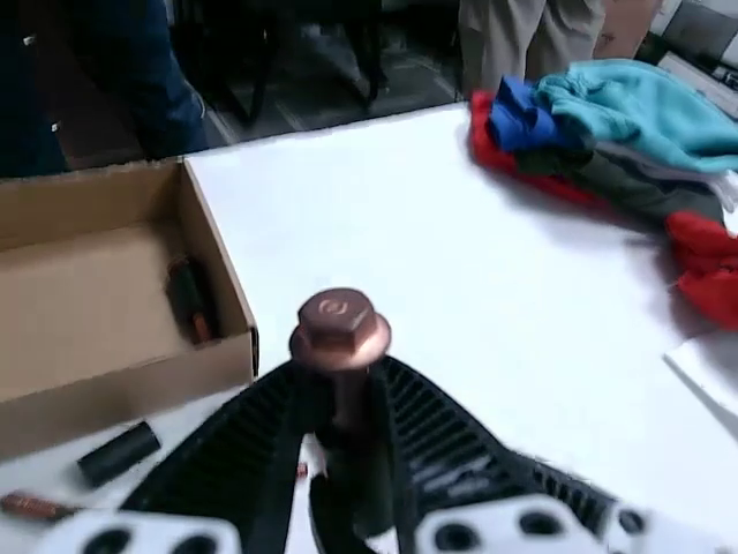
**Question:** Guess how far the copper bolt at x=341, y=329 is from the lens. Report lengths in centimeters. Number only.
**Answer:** 11.6

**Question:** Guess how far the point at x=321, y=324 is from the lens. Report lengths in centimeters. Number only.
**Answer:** 11.7

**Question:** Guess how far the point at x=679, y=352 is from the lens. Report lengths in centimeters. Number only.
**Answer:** 35.1

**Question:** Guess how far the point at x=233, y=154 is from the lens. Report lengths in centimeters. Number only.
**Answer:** 45.6

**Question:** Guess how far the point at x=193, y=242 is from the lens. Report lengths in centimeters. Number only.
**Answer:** 36.7

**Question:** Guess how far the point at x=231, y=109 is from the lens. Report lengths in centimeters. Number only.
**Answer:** 180.4

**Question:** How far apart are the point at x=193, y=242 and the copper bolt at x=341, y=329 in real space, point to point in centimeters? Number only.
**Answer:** 28.0

